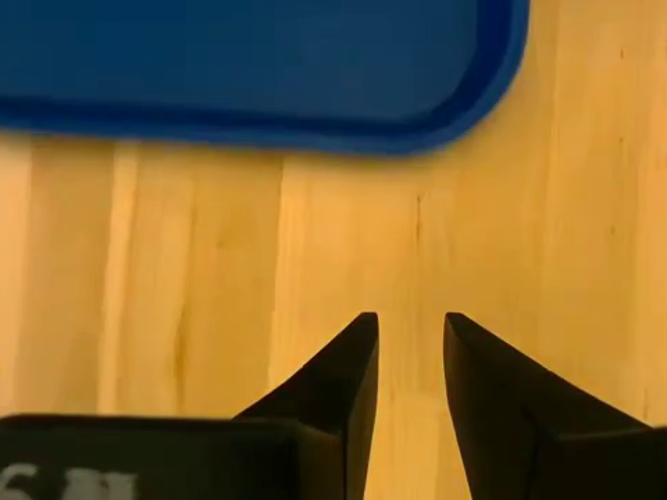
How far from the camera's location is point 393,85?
9.24 inches

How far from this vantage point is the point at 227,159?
246 mm

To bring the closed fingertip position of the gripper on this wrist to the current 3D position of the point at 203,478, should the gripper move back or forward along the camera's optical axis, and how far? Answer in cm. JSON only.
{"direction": "back", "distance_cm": 7.1}

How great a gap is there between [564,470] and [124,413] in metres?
0.25

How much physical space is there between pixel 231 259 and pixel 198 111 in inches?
3.19

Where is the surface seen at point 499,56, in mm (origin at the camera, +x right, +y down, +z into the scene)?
(81, -94, 212)

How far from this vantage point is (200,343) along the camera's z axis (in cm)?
24.7

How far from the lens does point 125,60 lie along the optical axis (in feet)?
0.83

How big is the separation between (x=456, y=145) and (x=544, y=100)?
0.05 meters

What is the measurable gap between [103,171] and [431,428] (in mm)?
225

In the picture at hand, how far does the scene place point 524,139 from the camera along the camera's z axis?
0.23 meters

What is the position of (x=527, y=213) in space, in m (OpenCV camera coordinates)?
(0.102, -0.019, 0.229)

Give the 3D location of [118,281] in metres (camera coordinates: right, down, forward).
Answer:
(-0.116, 0.017, 0.252)

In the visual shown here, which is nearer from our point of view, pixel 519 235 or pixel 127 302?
pixel 519 235

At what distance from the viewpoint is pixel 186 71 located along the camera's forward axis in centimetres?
24.9

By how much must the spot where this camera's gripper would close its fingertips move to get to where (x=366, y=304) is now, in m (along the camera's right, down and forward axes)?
(-0.001, 0.009, 0.129)

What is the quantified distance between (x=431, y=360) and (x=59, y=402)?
0.20 m

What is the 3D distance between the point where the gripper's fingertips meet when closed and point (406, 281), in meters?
0.13

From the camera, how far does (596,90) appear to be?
0.23 m

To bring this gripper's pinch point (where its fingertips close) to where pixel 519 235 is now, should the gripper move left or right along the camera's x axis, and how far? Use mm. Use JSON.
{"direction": "right", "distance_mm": 79}

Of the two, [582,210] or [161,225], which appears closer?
[582,210]

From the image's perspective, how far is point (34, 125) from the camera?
24.2 centimetres

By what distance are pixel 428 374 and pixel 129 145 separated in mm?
203

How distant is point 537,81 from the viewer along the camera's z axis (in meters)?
0.23
